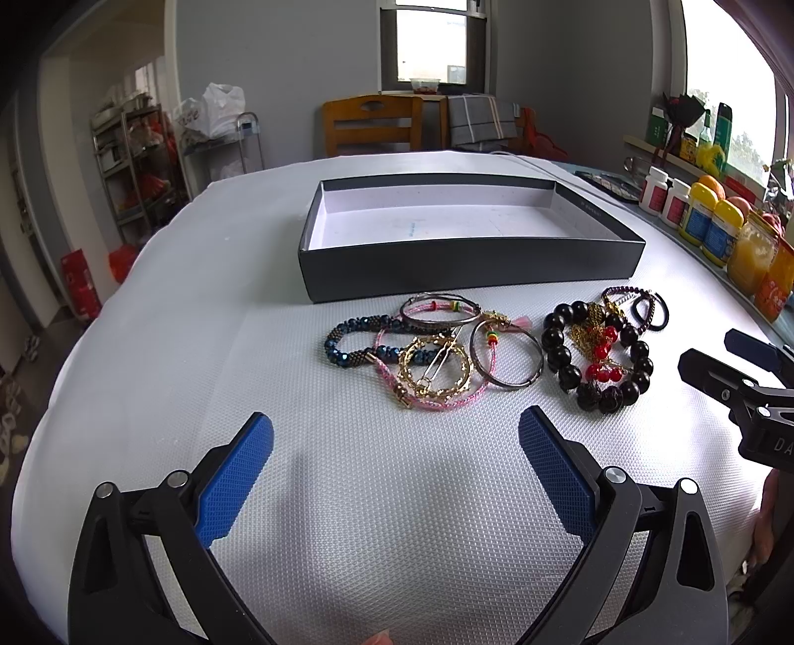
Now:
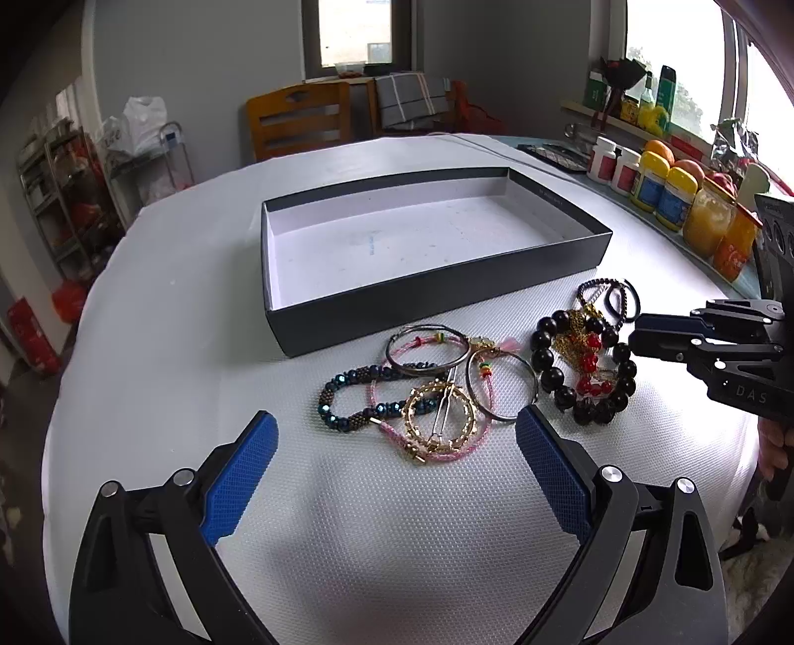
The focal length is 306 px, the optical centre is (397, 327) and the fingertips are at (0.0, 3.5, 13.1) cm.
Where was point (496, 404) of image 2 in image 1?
[497, 369]
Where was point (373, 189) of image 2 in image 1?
[424, 184]
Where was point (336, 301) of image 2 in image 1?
[361, 252]
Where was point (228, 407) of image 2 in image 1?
[245, 335]
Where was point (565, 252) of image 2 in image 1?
[595, 254]
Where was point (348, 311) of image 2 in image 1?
[372, 265]
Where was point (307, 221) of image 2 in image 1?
[358, 204]
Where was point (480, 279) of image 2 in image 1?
[506, 261]
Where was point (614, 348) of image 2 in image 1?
[631, 347]
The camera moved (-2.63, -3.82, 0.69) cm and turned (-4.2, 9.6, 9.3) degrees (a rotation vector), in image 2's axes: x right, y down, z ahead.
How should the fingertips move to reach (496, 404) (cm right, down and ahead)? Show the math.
In image 1: (497, 369)
Lens distortion: small
Corrected for the turn = (497, 369) rotated by (4.2, -9.6, -9.3) degrees = (446, 333)
Parallax in y = 333 - 404 = -71 px
Pixels from centre = 333 - 327 = 6 px
Depth = (focal length × move down - pixels from centre × move ahead) / parallax = (306 × (-3.82) - 6 × 0.69) / (-71) = (-1168.92 - 4.14) / (-71) = -1173.06 / (-71) = 16.5 cm
Right of the camera ≈ 5.7 cm
Down from the camera ≈ 4.4 cm
Offset = (right, down, depth) - fingertips = (5.7, 4.4, 16.5) - (0.0, 3.5, 13.1) = (5.7, 0.9, 3.4) cm
If I closed now, would that point be between the fingertips? no
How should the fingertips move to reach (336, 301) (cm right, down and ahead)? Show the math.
In image 1: (361, 252)
Lens distortion: small
Corrected for the turn = (361, 252) rotated by (4.2, -9.6, -9.3) degrees = (292, 236)
Parallax in y = 236 - 301 = -65 px
Pixels from centre = 236 - 327 = -91 px
Depth = (focal length × move down - pixels from centre × move ahead) / parallax = (306 × (-3.82) - (-91) × 0.69) / (-65) = (-1168.92 - (-62.79)) / (-65) = -1106.13 / (-65) = 17.0 cm
Right of the camera = (x - centre x) × depth / focal length = (336 - 397) × 17.0 / 306 = -3.4 cm
Down from the camera = (y - centre y) × depth / focal length = (301 - 327) × 17.0 / 306 = -1.4 cm
Offset = (right, down, depth) - fingertips = (-3.4, -1.4, 17.0) - (0.0, 3.5, 13.1) = (-3.4, -4.9, 3.9) cm
If I closed now, would that point be between the fingertips? no
